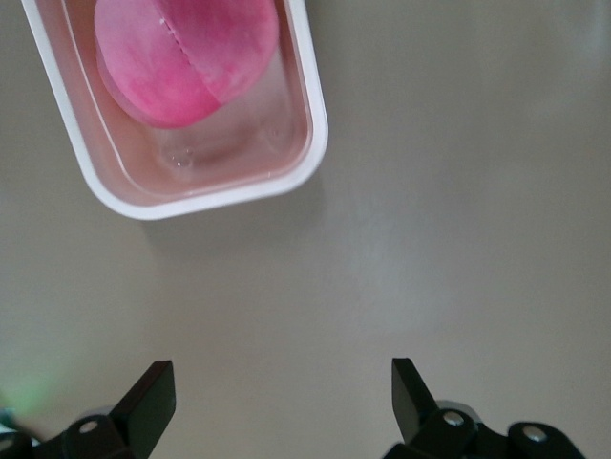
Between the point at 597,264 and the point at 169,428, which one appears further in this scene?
the point at 169,428

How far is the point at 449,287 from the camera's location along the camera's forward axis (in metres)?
0.52

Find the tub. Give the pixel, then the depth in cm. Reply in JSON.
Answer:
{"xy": [310, 143], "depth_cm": 34.3}

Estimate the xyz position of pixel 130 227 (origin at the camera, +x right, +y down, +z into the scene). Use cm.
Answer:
(-24.4, -0.5, 50.6)

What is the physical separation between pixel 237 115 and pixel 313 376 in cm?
38.8

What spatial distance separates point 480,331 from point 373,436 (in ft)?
0.77

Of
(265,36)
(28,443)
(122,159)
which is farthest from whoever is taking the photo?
(122,159)

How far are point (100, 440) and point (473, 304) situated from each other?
1.712 feet

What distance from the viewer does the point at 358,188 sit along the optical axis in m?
0.49

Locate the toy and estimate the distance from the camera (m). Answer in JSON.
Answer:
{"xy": [180, 57], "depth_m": 0.331}

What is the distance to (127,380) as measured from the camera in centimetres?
56.1

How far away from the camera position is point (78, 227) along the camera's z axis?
1.661 feet

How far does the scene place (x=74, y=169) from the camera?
0.49 m

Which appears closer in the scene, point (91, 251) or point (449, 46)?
point (449, 46)

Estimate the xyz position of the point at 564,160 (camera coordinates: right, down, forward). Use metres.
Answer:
(0.337, -0.093, 0.480)

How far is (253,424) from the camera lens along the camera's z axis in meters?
0.58

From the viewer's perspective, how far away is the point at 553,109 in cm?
46.6

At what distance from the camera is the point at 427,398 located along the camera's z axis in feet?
0.38

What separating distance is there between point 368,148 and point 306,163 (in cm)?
16.3
